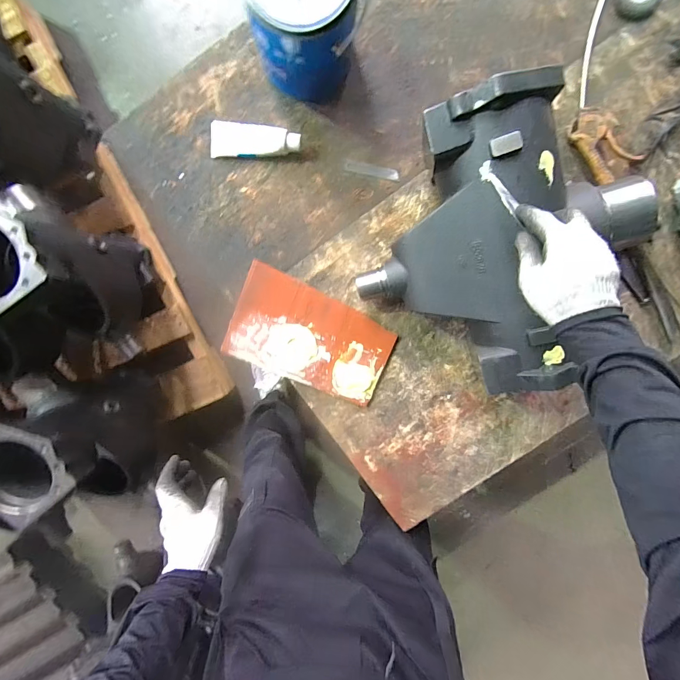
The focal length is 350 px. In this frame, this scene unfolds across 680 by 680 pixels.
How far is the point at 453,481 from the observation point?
2.326 ft

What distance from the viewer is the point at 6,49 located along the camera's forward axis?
0.703m

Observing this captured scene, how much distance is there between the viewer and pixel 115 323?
0.782 metres

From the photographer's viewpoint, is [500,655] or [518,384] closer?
[518,384]

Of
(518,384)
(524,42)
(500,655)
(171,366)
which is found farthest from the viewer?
(500,655)

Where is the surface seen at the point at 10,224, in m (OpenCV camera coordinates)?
(-0.540, -0.190, 0.567)

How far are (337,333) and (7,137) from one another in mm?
745

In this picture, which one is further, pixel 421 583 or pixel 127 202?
pixel 127 202

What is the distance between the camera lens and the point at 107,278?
30.05 inches

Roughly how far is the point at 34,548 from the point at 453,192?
1674 millimetres

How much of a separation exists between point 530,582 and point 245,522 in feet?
3.919

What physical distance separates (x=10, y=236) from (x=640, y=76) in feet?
3.633

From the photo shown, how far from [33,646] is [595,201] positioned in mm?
2109

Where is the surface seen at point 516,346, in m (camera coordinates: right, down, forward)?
(0.255, 0.010, 0.501)

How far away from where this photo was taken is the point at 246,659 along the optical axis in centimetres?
44.8

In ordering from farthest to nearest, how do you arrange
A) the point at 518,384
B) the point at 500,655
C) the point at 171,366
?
the point at 500,655 > the point at 171,366 > the point at 518,384

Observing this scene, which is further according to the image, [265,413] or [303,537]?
[265,413]

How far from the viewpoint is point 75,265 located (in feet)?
2.200

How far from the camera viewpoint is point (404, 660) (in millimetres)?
467

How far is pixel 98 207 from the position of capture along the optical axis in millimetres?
965

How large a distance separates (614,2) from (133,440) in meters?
1.440

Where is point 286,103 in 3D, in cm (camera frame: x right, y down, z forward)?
(-9.0, -40.0, 58.6)

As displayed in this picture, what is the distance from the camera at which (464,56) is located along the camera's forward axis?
1.917ft
